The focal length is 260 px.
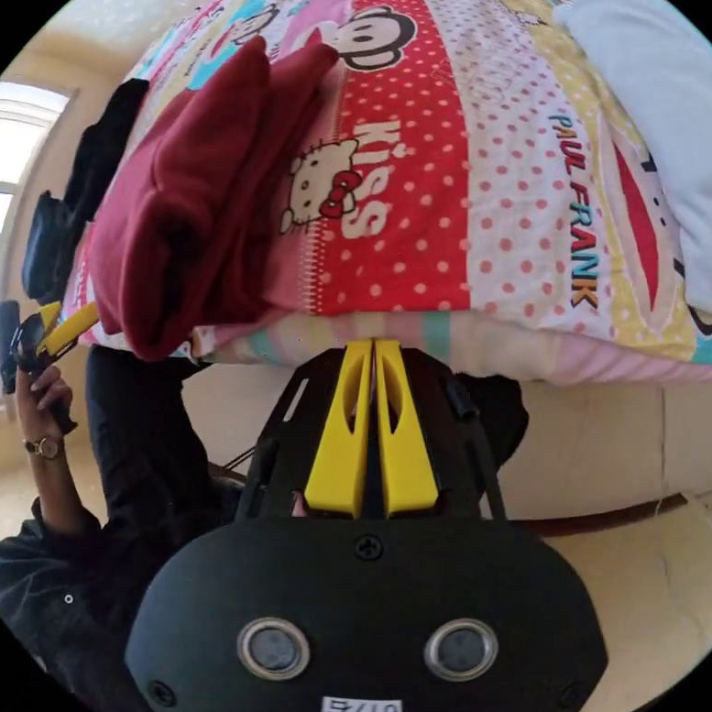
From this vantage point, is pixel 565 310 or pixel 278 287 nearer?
pixel 565 310

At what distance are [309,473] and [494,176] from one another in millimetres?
197

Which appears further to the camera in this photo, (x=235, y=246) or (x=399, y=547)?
(x=235, y=246)

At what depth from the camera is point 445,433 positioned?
7.4 cm

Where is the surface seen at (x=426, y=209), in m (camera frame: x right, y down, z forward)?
(0.044, -0.093, 0.144)

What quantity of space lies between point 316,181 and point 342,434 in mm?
182

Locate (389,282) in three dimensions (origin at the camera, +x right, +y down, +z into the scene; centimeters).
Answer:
(2.0, -4.5, 15.2)

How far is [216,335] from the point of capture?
0.707ft

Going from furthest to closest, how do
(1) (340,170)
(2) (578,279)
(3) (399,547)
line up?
1. (1) (340,170)
2. (2) (578,279)
3. (3) (399,547)

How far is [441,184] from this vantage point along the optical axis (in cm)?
14.0

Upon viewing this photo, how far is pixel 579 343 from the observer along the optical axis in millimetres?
133

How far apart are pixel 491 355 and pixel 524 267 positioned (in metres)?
0.06

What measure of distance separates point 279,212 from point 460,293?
150mm

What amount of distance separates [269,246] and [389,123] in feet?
0.45

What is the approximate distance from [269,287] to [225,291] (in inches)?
1.33

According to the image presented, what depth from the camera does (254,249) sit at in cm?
18.5

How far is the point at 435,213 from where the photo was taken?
0.470ft

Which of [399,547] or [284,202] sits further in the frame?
[284,202]

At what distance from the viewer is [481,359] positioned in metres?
0.17

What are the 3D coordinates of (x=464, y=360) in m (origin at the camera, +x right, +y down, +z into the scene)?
(0.076, 0.003, 0.170)

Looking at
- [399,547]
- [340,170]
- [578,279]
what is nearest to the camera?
[399,547]

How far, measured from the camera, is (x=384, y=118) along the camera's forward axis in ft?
0.49

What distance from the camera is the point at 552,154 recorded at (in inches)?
4.53
